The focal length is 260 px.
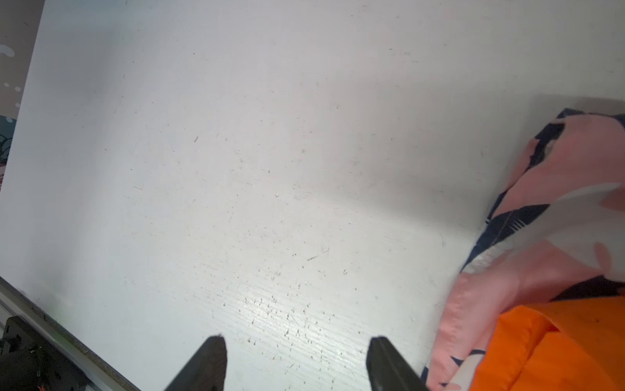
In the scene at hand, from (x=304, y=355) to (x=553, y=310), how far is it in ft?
0.595

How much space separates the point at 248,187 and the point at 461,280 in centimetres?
20.2

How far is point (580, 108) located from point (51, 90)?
0.668 m

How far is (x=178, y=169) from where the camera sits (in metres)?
0.305

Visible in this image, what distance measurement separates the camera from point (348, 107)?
0.810ft

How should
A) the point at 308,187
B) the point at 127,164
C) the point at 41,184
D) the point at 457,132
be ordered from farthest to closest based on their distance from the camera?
the point at 41,184
the point at 127,164
the point at 308,187
the point at 457,132

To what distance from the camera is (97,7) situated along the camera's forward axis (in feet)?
1.273

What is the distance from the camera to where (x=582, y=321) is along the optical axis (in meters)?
0.152

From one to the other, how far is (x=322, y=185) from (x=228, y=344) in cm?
18.2

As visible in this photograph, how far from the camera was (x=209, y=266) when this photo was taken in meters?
0.278

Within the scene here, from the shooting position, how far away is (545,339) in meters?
0.171

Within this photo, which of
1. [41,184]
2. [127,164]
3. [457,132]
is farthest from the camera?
[41,184]

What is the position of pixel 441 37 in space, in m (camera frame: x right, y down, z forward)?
(0.107, -0.123, 0.228)

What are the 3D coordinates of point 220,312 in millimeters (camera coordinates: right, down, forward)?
(-99, 116, 268)

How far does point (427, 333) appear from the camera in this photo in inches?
8.24

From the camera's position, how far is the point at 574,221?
179 mm

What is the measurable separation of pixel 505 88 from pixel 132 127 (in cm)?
41.0

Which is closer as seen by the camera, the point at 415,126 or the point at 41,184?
the point at 415,126

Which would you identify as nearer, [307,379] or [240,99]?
[307,379]

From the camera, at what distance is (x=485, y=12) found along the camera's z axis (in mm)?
220

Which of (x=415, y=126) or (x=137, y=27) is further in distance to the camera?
(x=137, y=27)

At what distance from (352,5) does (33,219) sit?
555 mm

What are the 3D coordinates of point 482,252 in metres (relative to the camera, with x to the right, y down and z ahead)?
(0.125, 0.040, 0.201)
